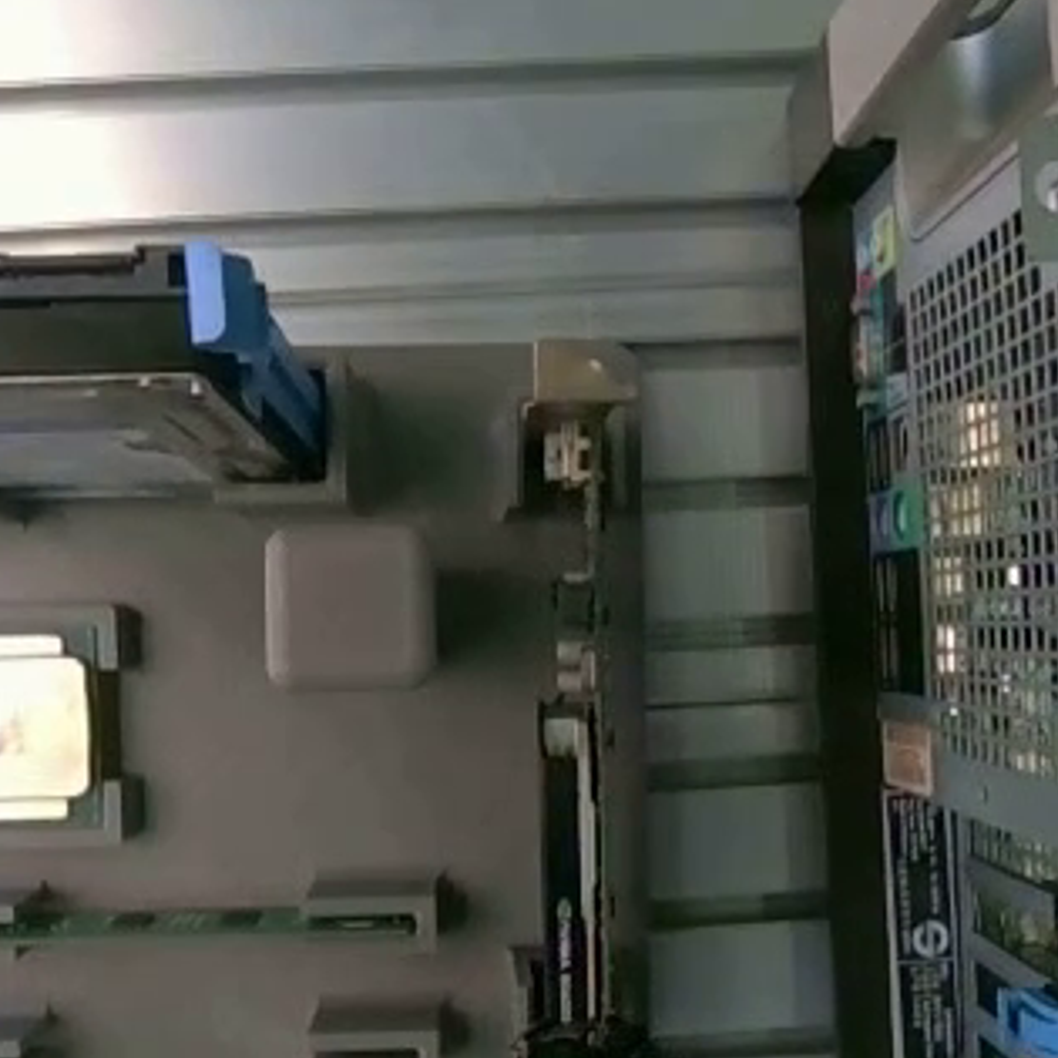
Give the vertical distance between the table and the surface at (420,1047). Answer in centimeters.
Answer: 2.1 centimetres
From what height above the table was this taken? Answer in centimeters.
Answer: 36.8 centimetres
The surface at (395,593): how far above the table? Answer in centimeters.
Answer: 13.9 centimetres
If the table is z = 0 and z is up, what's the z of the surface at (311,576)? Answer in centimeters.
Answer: 13.9 centimetres
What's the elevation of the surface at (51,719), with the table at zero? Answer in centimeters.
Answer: 1.9 centimetres
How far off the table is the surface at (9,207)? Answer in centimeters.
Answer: 0.0 centimetres
